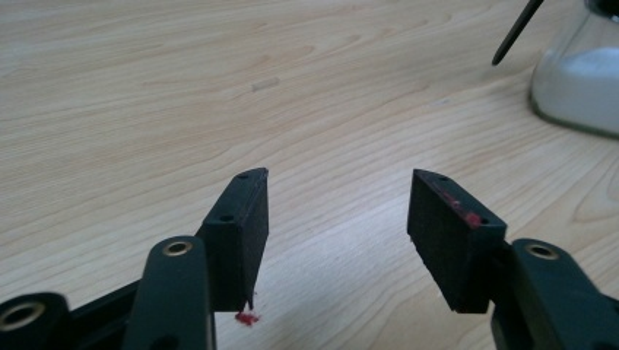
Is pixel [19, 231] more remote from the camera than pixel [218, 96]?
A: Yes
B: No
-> B
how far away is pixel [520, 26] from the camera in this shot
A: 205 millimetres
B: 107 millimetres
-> A
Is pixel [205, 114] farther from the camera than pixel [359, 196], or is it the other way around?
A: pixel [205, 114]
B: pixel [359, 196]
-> A
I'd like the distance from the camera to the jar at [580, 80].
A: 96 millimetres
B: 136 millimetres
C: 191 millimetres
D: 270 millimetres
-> C
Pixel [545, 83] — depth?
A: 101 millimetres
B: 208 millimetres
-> B
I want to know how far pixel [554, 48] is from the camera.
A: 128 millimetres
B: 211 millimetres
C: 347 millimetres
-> B
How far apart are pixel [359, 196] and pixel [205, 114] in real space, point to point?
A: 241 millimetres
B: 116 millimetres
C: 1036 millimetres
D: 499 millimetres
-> B
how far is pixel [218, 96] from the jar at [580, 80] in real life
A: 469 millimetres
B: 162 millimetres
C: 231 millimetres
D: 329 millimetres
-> C
